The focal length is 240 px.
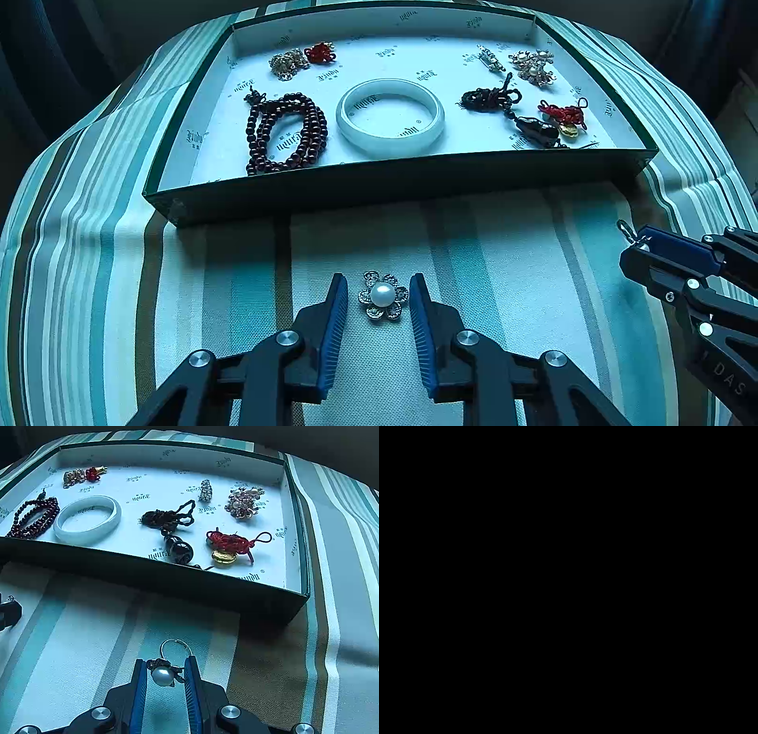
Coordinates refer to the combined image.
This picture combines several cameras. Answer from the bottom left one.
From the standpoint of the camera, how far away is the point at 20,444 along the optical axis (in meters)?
0.653

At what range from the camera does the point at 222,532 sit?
216 mm

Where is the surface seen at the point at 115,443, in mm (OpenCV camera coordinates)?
(-99, -196, 291)

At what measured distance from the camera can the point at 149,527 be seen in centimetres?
21.7

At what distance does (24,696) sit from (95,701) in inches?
2.06

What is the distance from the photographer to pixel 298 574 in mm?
159

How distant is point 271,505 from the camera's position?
0.826 ft

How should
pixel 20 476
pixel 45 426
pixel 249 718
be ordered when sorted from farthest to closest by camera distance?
pixel 45 426, pixel 20 476, pixel 249 718

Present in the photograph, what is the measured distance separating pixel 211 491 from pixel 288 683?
20.2 cm

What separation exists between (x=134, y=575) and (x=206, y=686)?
0.310 feet

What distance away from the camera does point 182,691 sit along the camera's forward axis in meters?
0.131

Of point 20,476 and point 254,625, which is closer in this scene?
point 254,625

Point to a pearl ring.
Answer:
[163, 676]

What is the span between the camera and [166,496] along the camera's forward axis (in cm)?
25.2

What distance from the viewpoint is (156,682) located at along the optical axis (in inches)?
4.29

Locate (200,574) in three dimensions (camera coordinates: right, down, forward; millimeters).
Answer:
(6, -3, 143)

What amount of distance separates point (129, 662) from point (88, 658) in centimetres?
2.7

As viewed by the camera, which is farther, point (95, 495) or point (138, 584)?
point (95, 495)
